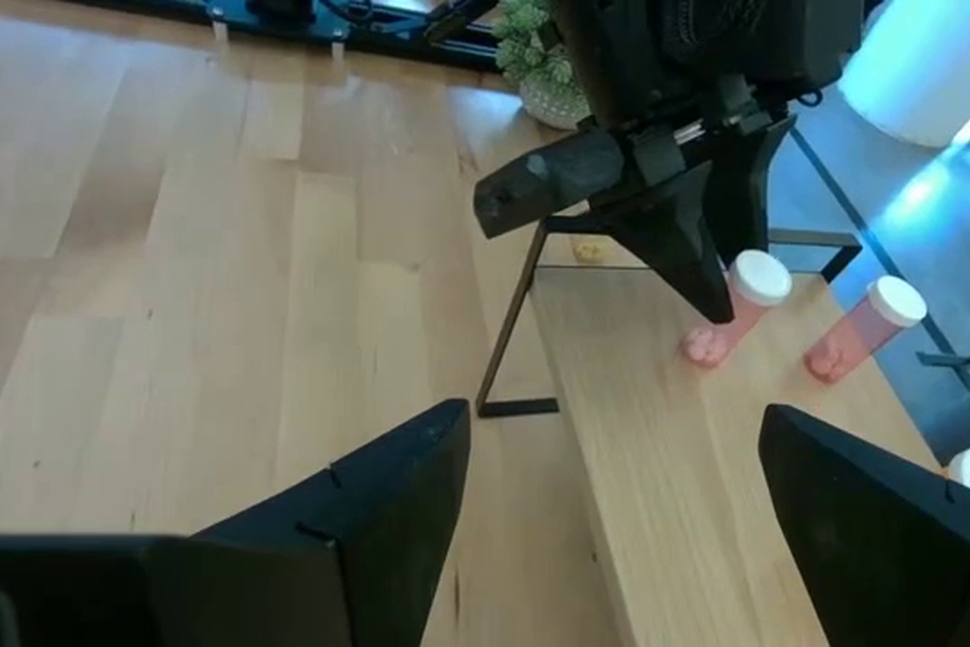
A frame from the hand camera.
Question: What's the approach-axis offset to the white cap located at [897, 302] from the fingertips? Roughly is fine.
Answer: 17 centimeters

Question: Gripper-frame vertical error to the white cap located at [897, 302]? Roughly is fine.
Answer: Down: 3 centimeters

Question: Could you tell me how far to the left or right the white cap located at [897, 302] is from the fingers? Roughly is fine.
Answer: Right: 15 centimeters

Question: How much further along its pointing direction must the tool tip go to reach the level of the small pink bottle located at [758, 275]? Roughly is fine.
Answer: 16 centimeters

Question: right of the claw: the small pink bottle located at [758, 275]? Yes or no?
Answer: Yes

